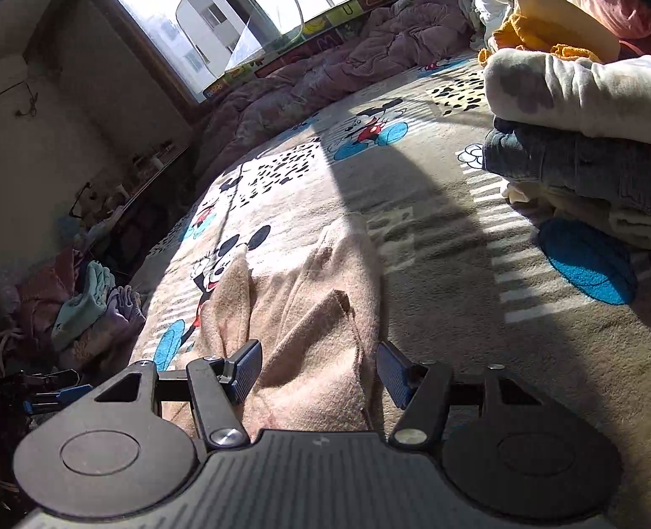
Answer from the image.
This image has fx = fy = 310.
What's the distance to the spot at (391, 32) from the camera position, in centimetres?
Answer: 109.1 centimetres
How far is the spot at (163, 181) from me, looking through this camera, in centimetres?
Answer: 178.6 centimetres
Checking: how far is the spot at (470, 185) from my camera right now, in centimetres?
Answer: 36.6 centimetres
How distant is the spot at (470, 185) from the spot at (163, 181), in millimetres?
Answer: 1934 millimetres
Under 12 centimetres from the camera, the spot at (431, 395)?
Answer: yes
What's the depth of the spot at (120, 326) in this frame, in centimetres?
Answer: 55.9 centimetres
